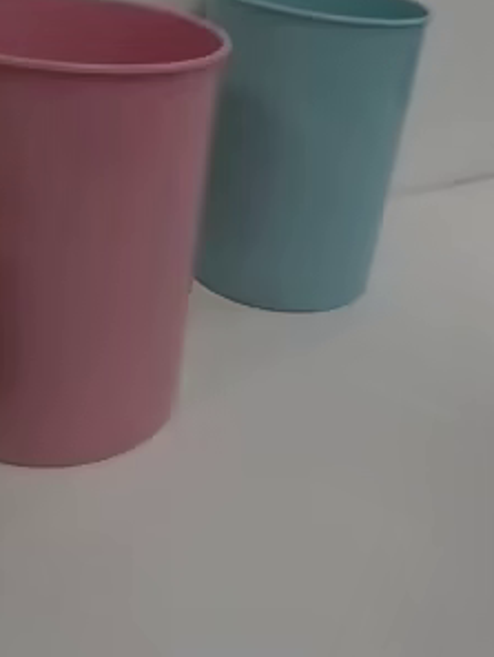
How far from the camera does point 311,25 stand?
1.785ft

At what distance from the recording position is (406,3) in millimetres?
648

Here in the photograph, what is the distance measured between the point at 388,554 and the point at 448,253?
1.326ft

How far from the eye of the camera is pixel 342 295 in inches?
26.21

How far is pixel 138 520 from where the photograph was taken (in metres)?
0.450

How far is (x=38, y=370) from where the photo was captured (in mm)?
447

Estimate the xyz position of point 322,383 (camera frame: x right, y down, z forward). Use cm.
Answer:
(5.0, 3.6, 58.0)

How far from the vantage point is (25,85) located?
364 mm

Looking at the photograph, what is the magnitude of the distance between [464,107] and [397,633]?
60.7 cm

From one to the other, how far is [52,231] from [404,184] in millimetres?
538

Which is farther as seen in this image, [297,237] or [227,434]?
[297,237]

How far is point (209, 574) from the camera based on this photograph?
16.56 inches

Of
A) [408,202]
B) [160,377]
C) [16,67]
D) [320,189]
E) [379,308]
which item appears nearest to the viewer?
[16,67]

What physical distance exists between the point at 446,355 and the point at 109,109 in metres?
0.342

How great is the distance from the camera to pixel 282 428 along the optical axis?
0.531 meters

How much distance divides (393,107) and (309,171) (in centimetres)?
7.5

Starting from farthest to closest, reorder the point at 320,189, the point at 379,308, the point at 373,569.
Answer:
the point at 379,308, the point at 320,189, the point at 373,569

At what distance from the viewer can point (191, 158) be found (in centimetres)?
43.1

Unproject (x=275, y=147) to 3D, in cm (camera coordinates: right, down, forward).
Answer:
(2.0, -12.5, 58.9)

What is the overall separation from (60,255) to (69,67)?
9.2 cm

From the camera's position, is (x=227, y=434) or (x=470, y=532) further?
(x=227, y=434)

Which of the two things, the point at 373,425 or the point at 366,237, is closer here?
the point at 373,425

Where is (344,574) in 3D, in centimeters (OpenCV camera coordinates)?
(4.7, 11.6, 42.7)
